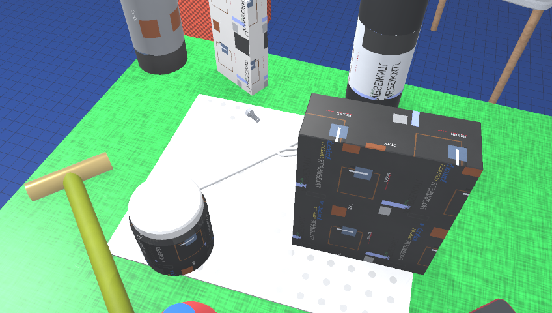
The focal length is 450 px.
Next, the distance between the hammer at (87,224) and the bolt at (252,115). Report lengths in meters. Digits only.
0.286
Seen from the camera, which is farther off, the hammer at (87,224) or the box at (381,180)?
hammer
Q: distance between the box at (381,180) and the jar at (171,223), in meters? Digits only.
0.220
